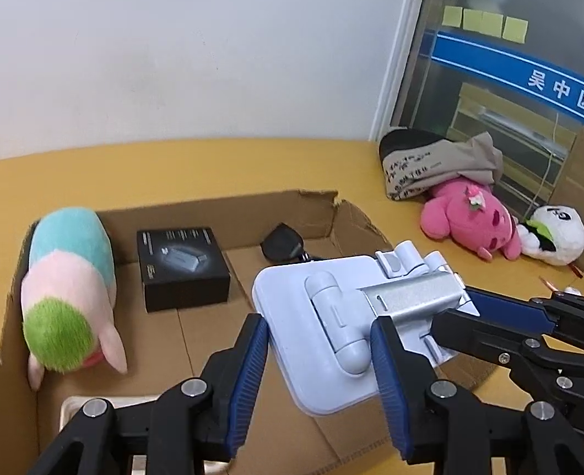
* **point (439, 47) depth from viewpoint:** 35.7 inches
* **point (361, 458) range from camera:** 7.6 inches
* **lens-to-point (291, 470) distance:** 9.2 inches
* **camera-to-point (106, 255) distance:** 12.2 inches
